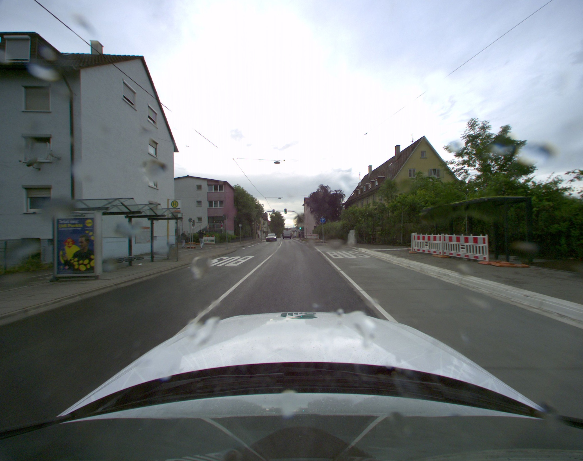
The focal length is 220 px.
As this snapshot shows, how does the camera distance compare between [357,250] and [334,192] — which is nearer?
[357,250]

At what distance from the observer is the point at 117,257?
913 cm

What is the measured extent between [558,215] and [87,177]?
73.8ft

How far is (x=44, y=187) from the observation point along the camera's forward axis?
447 inches

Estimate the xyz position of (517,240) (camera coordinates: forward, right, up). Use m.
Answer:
(10.17, 10.36, -0.49)

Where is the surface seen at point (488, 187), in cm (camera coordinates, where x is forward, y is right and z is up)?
(1132, 1000, 213)

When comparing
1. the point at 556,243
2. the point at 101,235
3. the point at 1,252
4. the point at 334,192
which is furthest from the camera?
the point at 334,192

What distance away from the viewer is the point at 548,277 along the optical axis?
18.6 feet

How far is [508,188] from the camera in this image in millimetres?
11002

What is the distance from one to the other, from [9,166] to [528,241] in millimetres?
24185

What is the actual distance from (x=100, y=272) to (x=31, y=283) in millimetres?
2124

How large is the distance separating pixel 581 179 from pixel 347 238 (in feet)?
56.8

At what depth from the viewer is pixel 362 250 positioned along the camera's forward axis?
15797 millimetres

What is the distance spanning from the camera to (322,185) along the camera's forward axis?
4558cm

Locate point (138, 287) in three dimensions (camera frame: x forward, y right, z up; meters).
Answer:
(6.34, -4.57, -1.66)

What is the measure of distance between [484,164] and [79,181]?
74.5 ft

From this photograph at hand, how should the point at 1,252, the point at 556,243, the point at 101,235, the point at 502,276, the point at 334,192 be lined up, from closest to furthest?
the point at 502,276
the point at 101,235
the point at 556,243
the point at 1,252
the point at 334,192

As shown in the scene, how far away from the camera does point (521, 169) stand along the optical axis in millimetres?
10840

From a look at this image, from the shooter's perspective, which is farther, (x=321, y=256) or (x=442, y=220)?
(x=442, y=220)

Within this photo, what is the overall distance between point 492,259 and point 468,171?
7.49 m

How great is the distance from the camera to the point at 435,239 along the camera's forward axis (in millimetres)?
10719

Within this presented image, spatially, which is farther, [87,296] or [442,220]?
[442,220]

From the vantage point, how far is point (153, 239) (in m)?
11.6
